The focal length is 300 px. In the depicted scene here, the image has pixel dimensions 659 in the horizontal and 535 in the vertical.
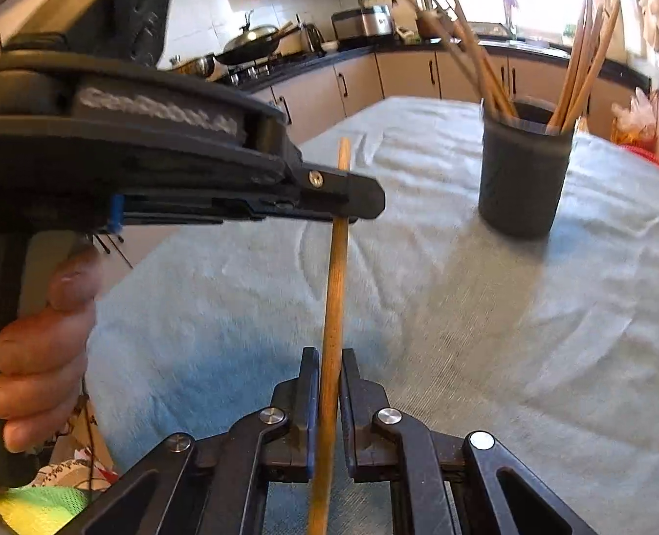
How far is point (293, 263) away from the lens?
0.834 feet

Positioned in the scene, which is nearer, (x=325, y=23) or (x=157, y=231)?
(x=157, y=231)

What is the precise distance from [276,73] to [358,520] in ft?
4.298

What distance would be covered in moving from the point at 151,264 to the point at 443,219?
0.316 metres

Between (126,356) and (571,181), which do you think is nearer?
(126,356)

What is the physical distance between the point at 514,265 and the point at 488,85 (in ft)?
0.469

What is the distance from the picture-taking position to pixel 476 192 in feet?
0.899

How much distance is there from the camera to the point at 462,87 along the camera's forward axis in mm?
1183

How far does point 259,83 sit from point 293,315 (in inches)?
42.11

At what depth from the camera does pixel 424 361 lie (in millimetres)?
168

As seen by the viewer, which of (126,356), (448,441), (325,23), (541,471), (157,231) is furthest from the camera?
(325,23)

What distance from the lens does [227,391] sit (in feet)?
0.578

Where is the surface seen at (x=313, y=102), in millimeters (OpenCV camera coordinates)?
(-69, -727, 1176)

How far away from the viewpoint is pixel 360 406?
84 millimetres

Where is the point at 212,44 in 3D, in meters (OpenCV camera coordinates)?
(-0.600, -1.182, 1.163)

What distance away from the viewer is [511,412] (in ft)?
0.428

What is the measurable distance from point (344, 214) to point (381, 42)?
1.751 metres

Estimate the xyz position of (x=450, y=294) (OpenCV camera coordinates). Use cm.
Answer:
(8.5, 1.8, 19.8)

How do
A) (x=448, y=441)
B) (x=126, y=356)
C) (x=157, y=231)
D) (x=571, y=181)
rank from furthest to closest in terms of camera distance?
(x=157, y=231), (x=571, y=181), (x=126, y=356), (x=448, y=441)

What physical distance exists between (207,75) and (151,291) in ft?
3.609

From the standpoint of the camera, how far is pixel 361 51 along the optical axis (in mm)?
1258

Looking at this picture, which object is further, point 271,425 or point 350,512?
point 350,512

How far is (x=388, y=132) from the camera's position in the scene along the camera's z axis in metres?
0.419
